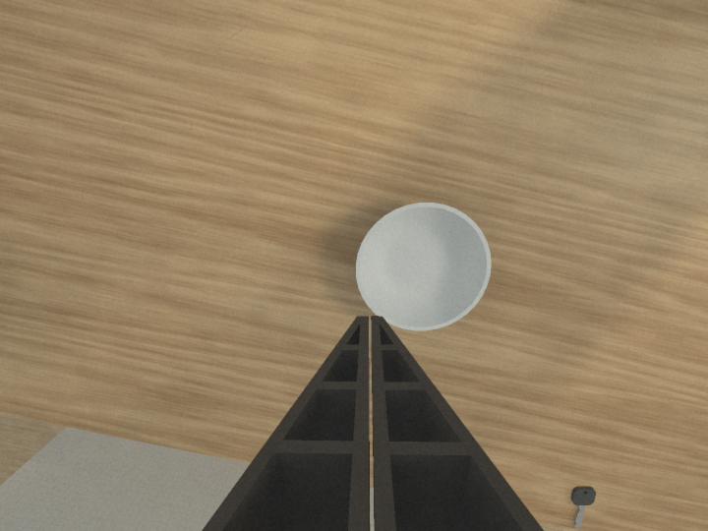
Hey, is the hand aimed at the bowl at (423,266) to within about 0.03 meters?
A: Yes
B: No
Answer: B
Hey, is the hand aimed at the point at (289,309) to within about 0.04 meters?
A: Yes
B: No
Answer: B
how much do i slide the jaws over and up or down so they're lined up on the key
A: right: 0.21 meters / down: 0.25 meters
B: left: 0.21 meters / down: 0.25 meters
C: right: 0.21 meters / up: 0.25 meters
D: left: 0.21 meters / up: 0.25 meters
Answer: A
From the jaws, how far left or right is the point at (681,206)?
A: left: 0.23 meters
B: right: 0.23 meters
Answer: B
